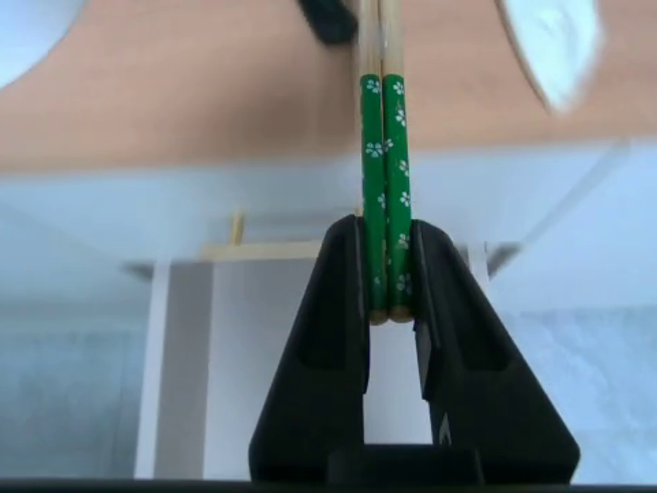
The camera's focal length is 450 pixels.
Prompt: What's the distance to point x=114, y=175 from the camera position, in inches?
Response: From where the picture was taken, point x=114, y=175 is about 9.3 inches away.

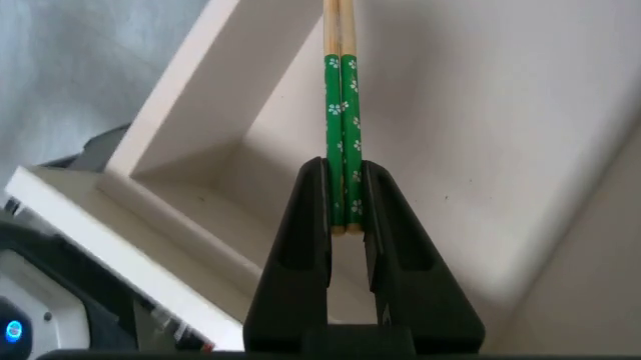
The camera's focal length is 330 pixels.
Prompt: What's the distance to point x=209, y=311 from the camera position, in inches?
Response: From where the picture was taken, point x=209, y=311 is about 6.5 inches away.

